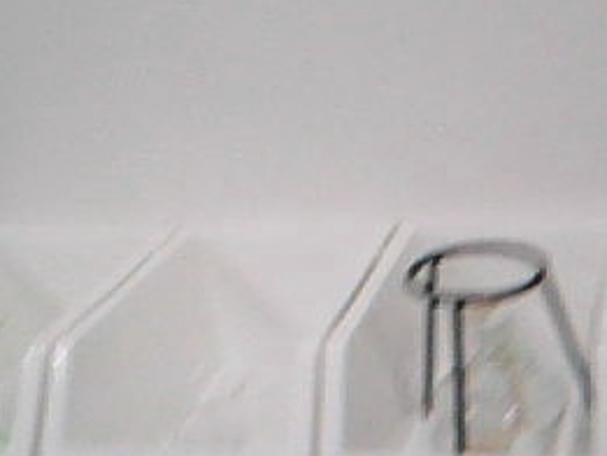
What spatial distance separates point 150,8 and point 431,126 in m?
0.202

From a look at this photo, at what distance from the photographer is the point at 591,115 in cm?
72.1

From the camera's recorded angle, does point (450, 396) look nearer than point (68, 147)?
Yes

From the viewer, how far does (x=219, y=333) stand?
834 mm

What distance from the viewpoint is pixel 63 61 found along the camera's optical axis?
81.7cm

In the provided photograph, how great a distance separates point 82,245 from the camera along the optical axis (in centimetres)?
86.1

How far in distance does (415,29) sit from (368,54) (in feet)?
0.118

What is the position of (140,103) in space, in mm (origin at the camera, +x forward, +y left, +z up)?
(812, 110, 85)

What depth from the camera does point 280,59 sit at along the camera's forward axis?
770 mm

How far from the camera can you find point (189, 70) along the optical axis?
792 mm

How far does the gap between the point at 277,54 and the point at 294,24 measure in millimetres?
24

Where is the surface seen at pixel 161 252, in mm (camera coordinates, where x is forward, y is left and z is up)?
(802, 95, -17)

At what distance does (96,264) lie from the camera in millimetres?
859

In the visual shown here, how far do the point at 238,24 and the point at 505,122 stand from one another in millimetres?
187

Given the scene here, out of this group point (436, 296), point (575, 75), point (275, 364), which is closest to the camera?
point (436, 296)

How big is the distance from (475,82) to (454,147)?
0.154 feet

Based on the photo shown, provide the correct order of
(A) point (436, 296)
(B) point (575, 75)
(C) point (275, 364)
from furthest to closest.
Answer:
(C) point (275, 364)
(B) point (575, 75)
(A) point (436, 296)

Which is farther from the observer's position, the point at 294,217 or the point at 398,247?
the point at 294,217

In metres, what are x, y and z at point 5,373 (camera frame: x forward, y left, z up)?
(0.797, 0.194, -0.097)

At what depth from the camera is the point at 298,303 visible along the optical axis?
32.41 inches

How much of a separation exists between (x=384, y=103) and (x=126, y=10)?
0.183 m

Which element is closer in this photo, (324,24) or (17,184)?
(324,24)

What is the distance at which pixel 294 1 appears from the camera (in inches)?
29.61
